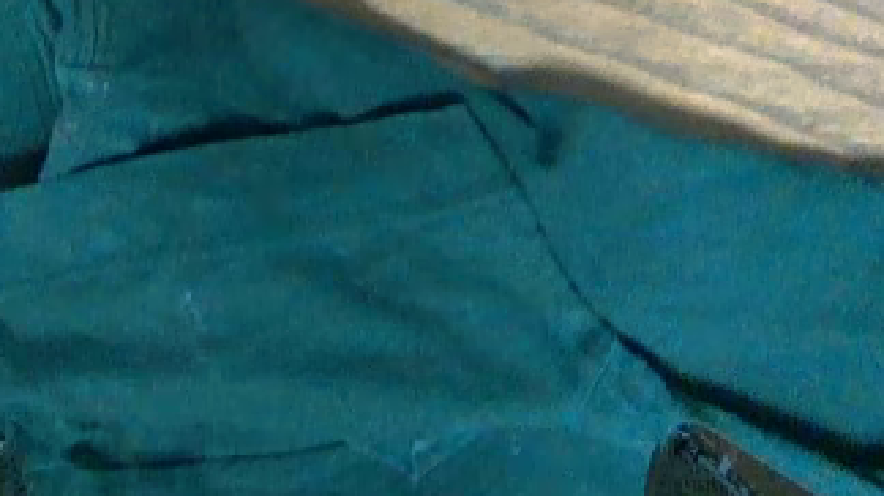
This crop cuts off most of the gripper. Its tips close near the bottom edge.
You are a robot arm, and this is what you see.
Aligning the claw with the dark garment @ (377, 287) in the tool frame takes 1.0 cm right and 5.8 cm down.
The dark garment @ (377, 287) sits 13.4 cm from the gripper's fingertips.
